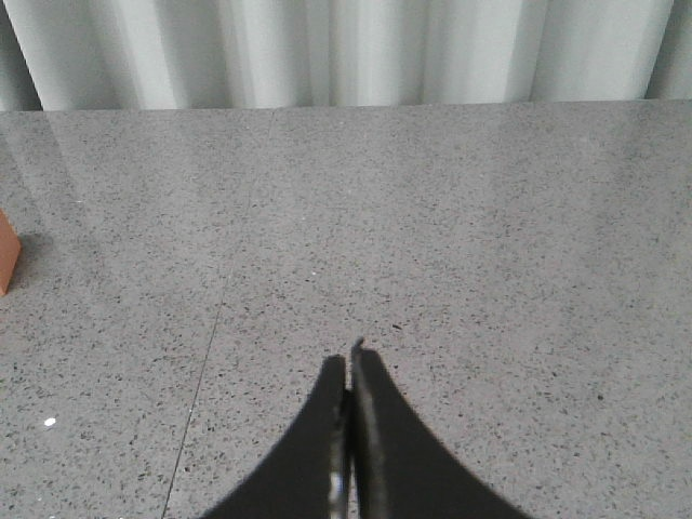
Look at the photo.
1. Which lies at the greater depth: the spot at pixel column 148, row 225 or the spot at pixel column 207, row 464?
The spot at pixel column 148, row 225.
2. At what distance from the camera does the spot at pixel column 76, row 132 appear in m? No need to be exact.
0.60 m.
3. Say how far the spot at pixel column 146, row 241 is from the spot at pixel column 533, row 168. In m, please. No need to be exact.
0.36 m.
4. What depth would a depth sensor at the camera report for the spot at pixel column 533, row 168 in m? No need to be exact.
0.52 m.
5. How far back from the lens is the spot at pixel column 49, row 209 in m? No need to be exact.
0.48 m.
